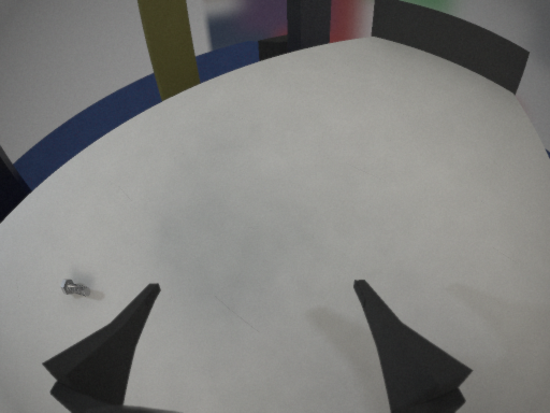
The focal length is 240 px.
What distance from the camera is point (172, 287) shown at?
0.152m

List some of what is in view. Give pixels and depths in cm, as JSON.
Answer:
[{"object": "bolt", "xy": [75, 288], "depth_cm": 13.6}]

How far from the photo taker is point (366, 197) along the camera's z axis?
0.201 meters

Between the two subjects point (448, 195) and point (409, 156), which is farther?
point (409, 156)

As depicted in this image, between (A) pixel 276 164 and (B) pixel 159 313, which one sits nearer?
(B) pixel 159 313

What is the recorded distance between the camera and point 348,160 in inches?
9.23

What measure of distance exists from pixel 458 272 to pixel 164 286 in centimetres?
22.5

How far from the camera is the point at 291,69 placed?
439 millimetres

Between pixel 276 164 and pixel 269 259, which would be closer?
pixel 269 259

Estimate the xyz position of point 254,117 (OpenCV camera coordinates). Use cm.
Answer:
(-2.8, -11.6, 29.9)

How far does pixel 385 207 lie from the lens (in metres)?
0.193

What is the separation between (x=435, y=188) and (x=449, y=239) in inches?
2.45

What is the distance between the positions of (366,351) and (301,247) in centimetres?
8.6

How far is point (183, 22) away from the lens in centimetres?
192.6

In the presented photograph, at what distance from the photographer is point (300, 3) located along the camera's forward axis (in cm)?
97.7

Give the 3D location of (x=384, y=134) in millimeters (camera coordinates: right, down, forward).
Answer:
(136, -89, 268)

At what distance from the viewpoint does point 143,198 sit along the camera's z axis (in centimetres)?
21.0

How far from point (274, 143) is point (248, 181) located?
64 millimetres
